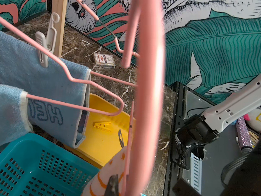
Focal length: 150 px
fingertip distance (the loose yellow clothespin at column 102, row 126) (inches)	14.3
